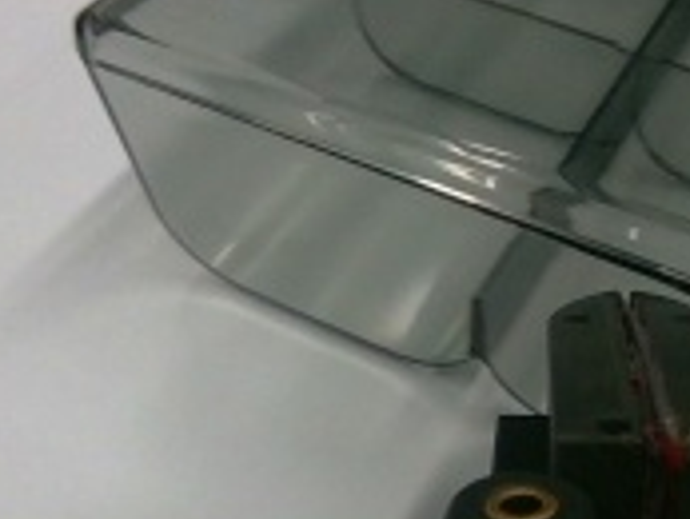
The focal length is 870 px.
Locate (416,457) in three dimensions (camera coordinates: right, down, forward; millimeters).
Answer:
(11, 31, 133)

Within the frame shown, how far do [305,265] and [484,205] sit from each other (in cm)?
4.3

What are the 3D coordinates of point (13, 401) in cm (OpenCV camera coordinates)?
(-5.1, 2.3, 15.1)

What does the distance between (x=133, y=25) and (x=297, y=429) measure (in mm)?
63

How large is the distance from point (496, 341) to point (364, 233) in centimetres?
2.4

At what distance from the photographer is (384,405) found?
0.140m

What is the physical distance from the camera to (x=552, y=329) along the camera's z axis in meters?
0.093

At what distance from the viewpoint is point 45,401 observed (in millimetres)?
150

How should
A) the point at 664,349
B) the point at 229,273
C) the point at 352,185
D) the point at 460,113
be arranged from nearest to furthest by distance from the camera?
the point at 664,349
the point at 352,185
the point at 229,273
the point at 460,113

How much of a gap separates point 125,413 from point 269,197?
0.146 feet

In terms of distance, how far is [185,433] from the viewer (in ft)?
0.468

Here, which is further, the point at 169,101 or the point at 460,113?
the point at 460,113

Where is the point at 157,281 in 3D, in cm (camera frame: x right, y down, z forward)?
(-3.2, 0.4, 16.4)

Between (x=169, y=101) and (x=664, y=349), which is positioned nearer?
(x=664, y=349)

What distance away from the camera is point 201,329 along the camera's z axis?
15.5 centimetres

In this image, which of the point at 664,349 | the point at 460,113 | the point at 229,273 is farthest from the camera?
the point at 460,113

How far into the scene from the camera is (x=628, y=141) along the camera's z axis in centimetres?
15.3

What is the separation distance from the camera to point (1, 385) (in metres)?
0.154

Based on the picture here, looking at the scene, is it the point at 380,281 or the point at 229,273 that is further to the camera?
the point at 229,273

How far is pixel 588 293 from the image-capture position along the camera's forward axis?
99mm

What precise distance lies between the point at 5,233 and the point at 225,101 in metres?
0.074

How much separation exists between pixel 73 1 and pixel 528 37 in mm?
105

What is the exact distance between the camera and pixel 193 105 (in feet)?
0.400
